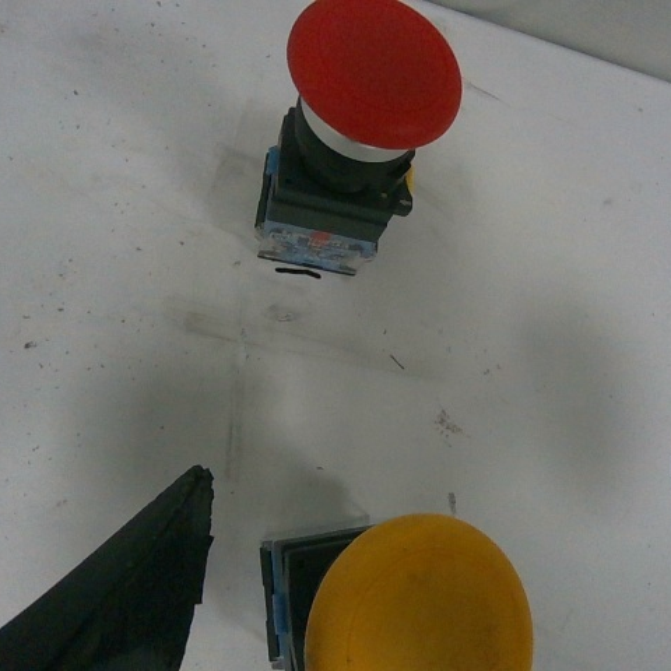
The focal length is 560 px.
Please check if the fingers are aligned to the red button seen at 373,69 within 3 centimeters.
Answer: nope
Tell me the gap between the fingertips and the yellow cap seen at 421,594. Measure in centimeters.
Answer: approx. 2 centimeters
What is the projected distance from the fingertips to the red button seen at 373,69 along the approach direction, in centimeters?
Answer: approx. 6 centimeters
